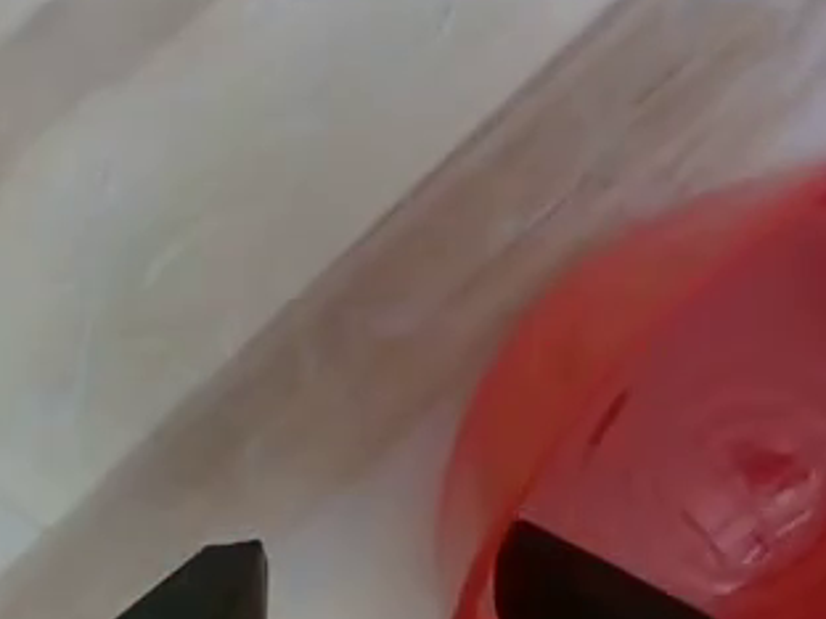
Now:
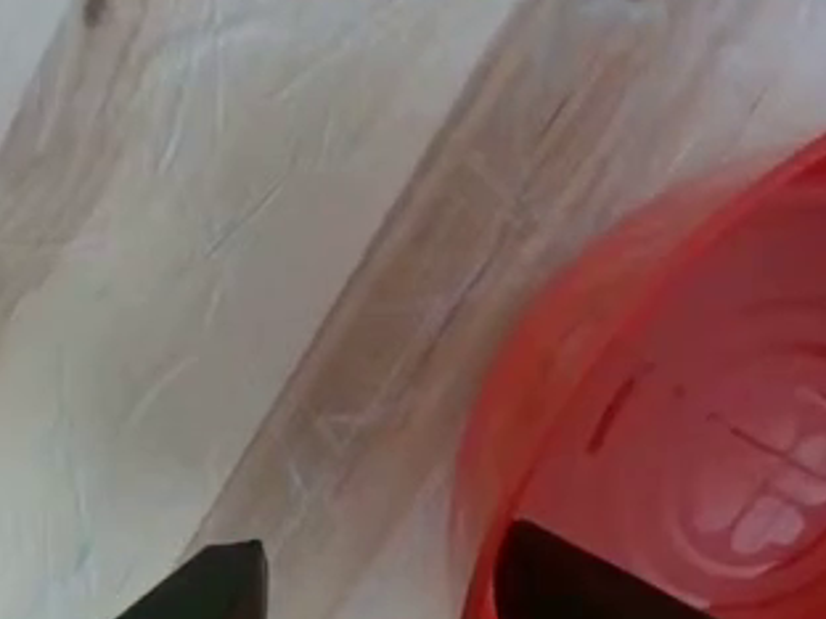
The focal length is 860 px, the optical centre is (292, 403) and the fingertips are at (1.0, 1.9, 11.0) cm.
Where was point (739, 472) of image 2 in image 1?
[731, 485]
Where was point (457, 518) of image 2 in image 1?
[459, 472]
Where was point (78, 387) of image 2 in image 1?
[115, 208]
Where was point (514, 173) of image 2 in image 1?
[614, 120]
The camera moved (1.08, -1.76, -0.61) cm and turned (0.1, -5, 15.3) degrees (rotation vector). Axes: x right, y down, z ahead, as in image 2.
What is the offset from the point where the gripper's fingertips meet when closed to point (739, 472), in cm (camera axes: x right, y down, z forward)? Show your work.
Match in image 1: (731, 485)
Lens distortion: small
Corrected for the turn = (731, 485) rotated by (-0.1, 5, -15.3) degrees = (836, 356)
Disparity in y = 356 − 472 = -116 px
Pixels from centre = 356 − 403 = -47 px
Depth = (focal length × move down − pixels from centre × move ahead) ÷ disparity = (860 × (-1.76) − (-47) × (-0.61)) ÷ (-116) = (-1513.6 − 28.67) ÷ (-116) = -1542.27 ÷ (-116) = 13.3 cm
Right of the camera = (x − centre x) × depth ÷ focal length = (739 − 292) × 13.3 ÷ 860 = 6.9 cm
Down from the camera = (y − centre y) × depth ÷ focal length = (472 − 403) × 13.3 ÷ 860 = 1.1 cm
Offset = (right, down, depth) − fingertips = (6.9, 1.1, 13.3) − (1.0, 1.9, 11.0) = (5.9, -0.8, 2.3) cm
Would closing now pinch that exact spot? no
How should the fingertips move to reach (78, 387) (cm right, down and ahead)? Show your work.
Match in image 1: (115, 208)
Lens distortion: small
Corrected for the turn = (115, 208) rotated by (-0.1, 5, -15.3) degrees = (147, 256)
Disparity in y = 256 − 387 = -131 px
Pixels from centre = 256 − 403 = -147 px
Depth = (focal length × move down − pixels from centre × move ahead) ÷ disparity = (860 × (-1.76) − (-147) × (-0.61)) ÷ (-131) = (-1513.6 − 89.67) ÷ (-131) = -1603.27 ÷ (-131) = 12.2 cm
Right of the camera = (x − centre x) × depth ÷ focal length = (78 − 292) × 12.2 ÷ 860 = -3.0 cm
Down from the camera = (y − centre y) × depth ÷ focal length = (387 − 403) × 12.2 ÷ 860 = -0.2 cm
Offset = (right, down, depth) − fingertips = (-3.0, -0.2, 12.2) − (1.0, 1.9, 11.0) = (-4.0, -2.1, 1.2) cm
Would closing now pinch that exact spot? no
